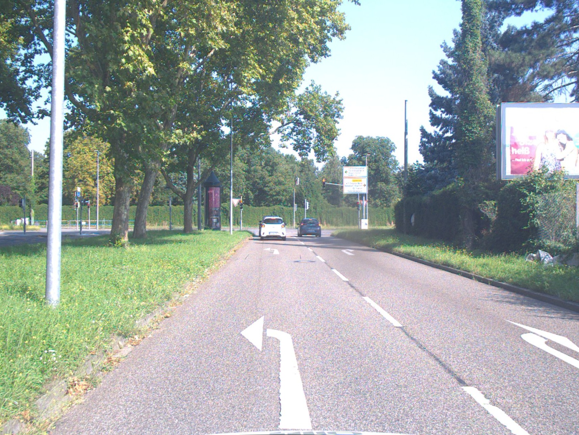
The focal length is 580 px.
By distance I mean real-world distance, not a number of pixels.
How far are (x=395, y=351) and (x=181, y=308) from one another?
13.5ft

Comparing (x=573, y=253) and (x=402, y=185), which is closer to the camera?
(x=573, y=253)

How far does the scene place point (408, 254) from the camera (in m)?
23.1

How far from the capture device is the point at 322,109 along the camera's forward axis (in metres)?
43.1

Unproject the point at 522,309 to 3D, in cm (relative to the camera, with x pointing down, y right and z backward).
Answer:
(148, 394, -994)

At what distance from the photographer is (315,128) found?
44.5 m

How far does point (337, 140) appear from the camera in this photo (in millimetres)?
44538

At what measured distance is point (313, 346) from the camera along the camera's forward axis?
6.83 m

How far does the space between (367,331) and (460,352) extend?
148cm

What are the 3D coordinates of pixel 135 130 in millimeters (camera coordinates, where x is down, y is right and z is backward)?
(-2601, -4847, -18354)

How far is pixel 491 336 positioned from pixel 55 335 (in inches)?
208

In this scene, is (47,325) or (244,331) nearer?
(47,325)

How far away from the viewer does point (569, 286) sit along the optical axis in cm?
1117

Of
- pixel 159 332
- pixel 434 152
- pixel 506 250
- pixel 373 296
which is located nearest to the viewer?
pixel 159 332

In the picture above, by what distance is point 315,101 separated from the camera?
4327 centimetres

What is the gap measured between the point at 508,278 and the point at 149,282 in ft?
27.3

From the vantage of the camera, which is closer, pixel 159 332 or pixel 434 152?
pixel 159 332

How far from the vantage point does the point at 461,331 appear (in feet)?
26.1

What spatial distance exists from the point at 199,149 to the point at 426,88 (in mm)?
16076

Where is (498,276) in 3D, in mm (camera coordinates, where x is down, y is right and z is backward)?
(1356, 5019, -14093)

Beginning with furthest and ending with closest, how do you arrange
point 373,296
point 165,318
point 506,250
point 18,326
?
point 506,250 → point 373,296 → point 165,318 → point 18,326

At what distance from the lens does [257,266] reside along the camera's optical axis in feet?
58.6

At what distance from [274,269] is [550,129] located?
12.8 metres
